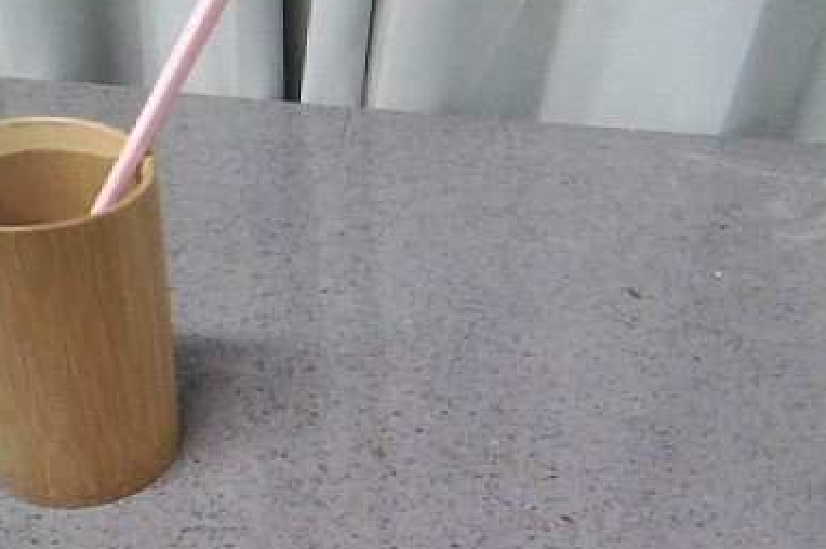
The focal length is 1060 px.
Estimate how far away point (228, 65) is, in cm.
68.6
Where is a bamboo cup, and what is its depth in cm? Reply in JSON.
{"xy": [52, 292], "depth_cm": 35.0}
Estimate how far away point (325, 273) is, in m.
0.56
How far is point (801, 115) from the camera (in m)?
0.73
